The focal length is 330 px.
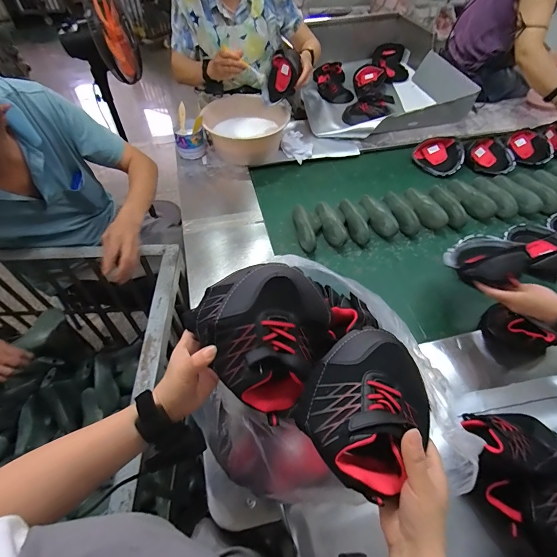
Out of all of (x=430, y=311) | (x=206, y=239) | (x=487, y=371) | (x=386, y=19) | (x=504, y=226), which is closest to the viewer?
(x=487, y=371)

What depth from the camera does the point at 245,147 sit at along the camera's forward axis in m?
1.188

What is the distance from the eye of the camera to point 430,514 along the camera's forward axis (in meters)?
0.302

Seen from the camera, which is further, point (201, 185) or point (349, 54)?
point (349, 54)

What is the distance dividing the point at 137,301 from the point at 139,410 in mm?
674

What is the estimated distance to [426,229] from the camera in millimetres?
1038

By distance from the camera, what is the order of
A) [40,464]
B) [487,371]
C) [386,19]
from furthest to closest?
[386,19] > [487,371] > [40,464]

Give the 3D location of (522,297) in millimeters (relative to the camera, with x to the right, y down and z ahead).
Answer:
(490, 38, 659)

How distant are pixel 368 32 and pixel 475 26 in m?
0.544

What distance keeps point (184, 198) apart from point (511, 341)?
3.387ft

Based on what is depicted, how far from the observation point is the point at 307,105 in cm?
140.5

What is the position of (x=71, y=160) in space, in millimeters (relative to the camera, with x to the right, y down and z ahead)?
(-531, -303, 840)

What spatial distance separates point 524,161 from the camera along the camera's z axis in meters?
1.249

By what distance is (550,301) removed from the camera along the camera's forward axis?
0.630m

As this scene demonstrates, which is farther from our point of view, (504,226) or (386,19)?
(386,19)

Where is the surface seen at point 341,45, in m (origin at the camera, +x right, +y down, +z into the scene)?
(0.331, -1.222, 1.724)

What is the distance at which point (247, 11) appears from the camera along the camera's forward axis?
1.156 m

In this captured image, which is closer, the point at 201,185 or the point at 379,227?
the point at 379,227

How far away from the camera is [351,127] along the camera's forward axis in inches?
50.53

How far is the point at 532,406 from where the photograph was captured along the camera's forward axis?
67.3 cm

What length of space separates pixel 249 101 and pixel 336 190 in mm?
492

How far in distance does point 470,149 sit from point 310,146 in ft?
1.930

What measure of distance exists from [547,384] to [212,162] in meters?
1.150
